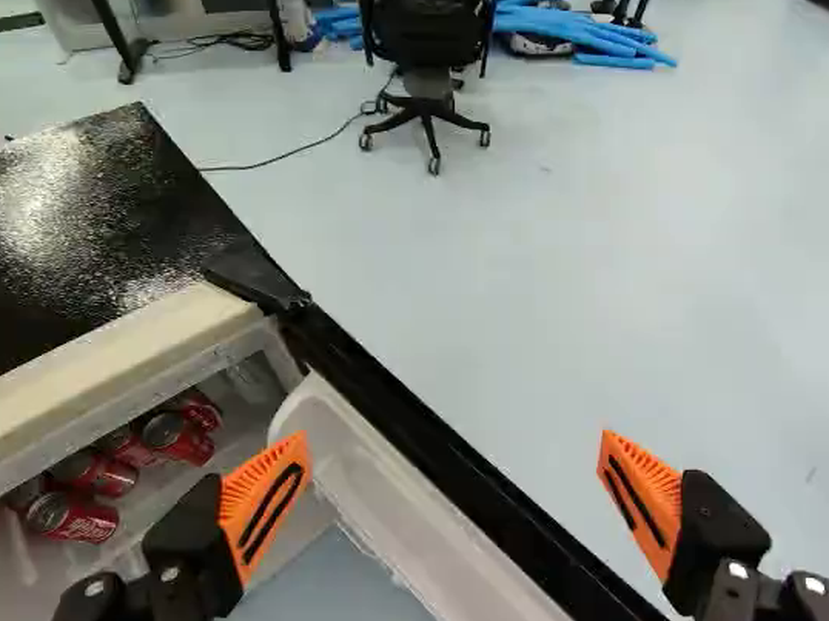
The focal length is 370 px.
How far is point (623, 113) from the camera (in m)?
2.229
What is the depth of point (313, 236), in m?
1.493
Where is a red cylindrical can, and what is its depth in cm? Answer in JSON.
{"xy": [60, 513], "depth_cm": 45.9}
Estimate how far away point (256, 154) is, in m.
1.745
